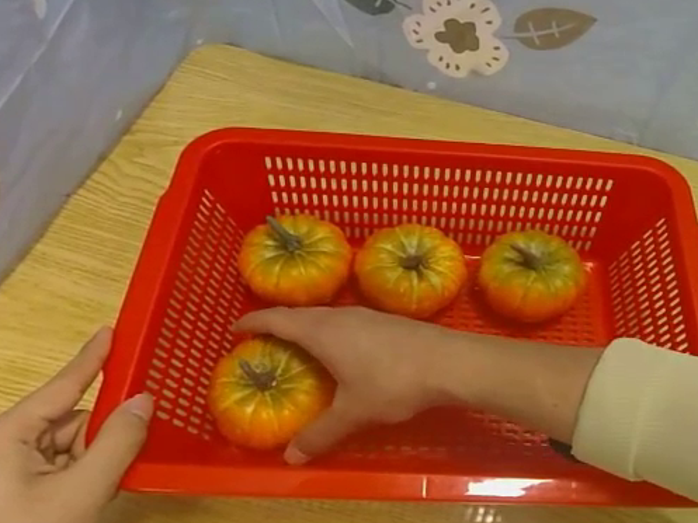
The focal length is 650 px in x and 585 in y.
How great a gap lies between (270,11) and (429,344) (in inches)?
16.76

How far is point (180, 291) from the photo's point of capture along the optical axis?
0.428 m

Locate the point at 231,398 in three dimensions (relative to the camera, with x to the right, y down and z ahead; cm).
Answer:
(-6.9, 9.3, 41.5)

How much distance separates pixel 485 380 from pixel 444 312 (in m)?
0.169

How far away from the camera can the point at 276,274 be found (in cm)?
46.7

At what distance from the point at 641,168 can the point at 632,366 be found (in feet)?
0.701

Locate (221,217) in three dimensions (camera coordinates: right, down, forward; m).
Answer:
(-0.085, -0.033, 0.479)

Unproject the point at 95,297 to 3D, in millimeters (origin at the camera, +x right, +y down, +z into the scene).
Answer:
(-184, 31, 533)

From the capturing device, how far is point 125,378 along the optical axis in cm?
37.6

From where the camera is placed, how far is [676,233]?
40.4cm

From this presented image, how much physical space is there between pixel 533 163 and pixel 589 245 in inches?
3.53

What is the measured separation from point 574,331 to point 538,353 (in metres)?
0.179

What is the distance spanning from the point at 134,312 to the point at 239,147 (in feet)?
0.492

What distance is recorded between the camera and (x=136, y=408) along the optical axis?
1.187 feet

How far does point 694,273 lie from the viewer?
38.4cm

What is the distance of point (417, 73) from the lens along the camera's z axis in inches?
24.43

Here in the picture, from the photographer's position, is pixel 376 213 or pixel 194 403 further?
pixel 376 213

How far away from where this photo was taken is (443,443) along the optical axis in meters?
0.438

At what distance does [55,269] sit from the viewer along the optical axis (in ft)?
1.796
